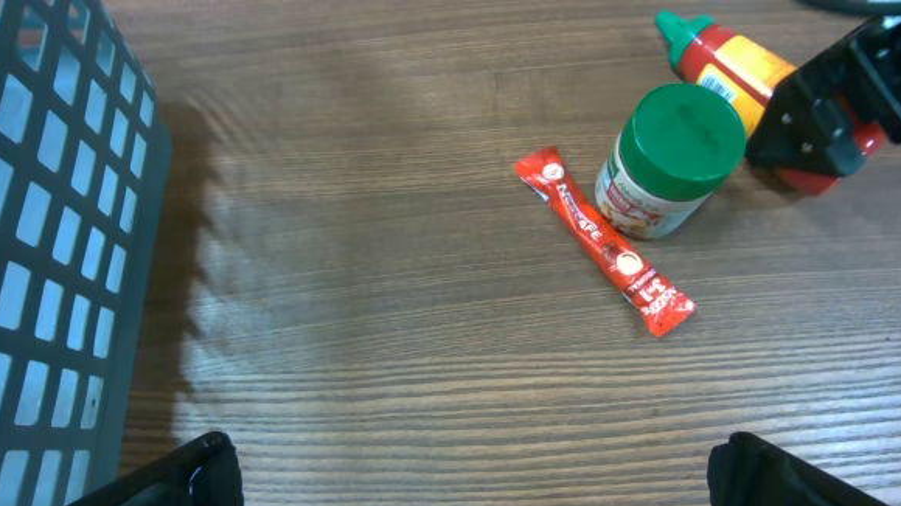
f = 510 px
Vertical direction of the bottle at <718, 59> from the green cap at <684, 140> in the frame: up
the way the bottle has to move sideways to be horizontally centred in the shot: left.
